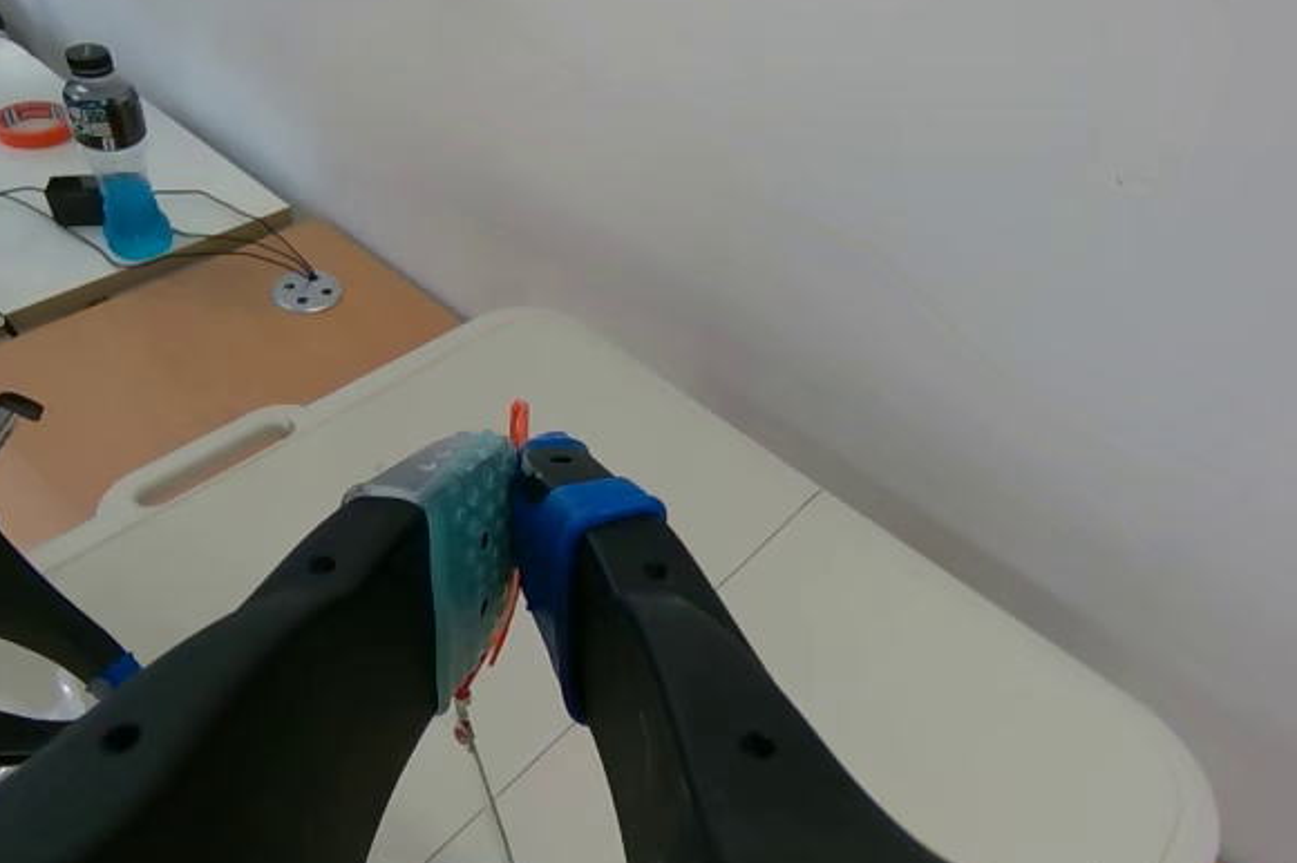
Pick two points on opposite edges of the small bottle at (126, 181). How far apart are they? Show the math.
Physical size ≈ 22.7 cm
Edges: (83, 43), (150, 258)
Size in pixels = √((150 − 83)² + (258 − 43)²) = 225 px
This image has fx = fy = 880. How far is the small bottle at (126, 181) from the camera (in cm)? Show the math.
Depth = focal length × physical size ÷ size in pixels = 880 × 22.7 ÷ 225 = 88.8 cm
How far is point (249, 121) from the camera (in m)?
1.086
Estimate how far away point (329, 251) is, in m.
1.040
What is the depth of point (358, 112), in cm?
93.1
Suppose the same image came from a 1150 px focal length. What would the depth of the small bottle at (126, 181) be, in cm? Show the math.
Depth = focal length × physical size ÷ size in pixels = 1150 × 22.7 ÷ 225 = 116.0 cm
